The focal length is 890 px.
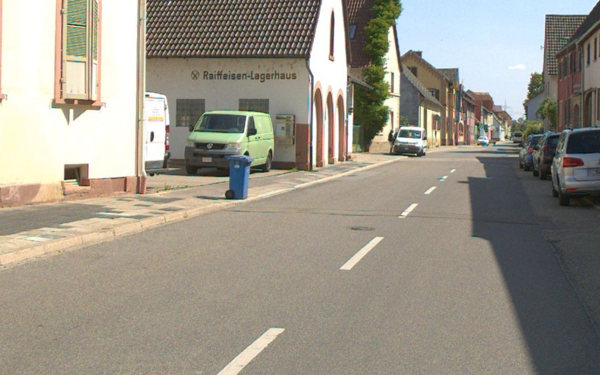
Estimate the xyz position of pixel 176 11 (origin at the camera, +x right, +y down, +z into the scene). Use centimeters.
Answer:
(-495, -669, 3529)

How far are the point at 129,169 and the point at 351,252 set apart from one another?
8.29 metres

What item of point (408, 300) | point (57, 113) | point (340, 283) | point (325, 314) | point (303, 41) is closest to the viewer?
point (325, 314)

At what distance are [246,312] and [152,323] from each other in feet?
2.65

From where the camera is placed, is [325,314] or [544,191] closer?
[325,314]

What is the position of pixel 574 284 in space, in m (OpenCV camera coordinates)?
(2.84, 0.95, 9.24)

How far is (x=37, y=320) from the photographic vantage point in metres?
7.15

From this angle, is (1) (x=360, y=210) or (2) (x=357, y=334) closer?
(2) (x=357, y=334)

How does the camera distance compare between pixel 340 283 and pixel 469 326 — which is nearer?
pixel 469 326

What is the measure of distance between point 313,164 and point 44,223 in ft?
74.4

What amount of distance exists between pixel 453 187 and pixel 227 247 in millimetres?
14181

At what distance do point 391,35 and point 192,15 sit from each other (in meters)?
29.8

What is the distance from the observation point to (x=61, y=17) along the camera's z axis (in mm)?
16005

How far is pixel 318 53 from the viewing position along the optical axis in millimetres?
33954

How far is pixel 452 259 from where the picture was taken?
1086cm

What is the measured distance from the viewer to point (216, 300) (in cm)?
809

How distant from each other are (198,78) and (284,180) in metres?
8.53

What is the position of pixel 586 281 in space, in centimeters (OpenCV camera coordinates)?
(306, 95, 949)

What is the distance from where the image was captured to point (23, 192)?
1519 centimetres

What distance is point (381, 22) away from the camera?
5796 cm

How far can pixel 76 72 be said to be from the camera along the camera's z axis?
640 inches

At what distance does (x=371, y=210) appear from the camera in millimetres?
17083

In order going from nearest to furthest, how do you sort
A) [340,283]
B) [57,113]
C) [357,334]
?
[357,334], [340,283], [57,113]
